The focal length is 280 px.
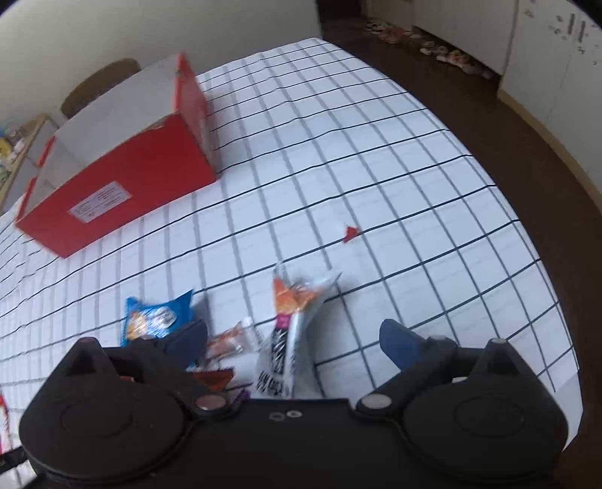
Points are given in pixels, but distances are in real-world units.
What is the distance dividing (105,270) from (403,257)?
322 mm

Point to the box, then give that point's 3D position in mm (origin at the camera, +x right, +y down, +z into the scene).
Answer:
(112, 187), at (-194, -73, 246)

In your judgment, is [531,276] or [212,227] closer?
[531,276]

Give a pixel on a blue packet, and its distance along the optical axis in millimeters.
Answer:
(154, 318), 199 millimeters

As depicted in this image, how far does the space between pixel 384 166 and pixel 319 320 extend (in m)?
0.17

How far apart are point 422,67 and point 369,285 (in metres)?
2.07

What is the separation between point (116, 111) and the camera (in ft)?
1.11

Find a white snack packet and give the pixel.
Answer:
(291,334)

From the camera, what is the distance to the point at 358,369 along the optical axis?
0.19 metres

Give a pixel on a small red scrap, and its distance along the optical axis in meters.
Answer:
[350, 233], 0.237 meters

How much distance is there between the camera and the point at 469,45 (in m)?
1.23

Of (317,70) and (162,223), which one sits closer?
(162,223)

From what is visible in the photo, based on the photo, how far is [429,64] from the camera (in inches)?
60.27

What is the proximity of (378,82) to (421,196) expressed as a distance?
21.7 centimetres

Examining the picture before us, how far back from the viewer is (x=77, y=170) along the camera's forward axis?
1.233ft

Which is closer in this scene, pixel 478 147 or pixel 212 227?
pixel 212 227

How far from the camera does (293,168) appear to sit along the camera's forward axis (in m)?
0.28

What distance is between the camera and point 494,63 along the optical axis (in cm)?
112.4

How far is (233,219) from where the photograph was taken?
269mm

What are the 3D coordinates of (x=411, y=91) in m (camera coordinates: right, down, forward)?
(0.716, -1.018, 1.399)

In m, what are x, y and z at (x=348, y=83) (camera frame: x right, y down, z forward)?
(0.077, -0.248, 0.341)
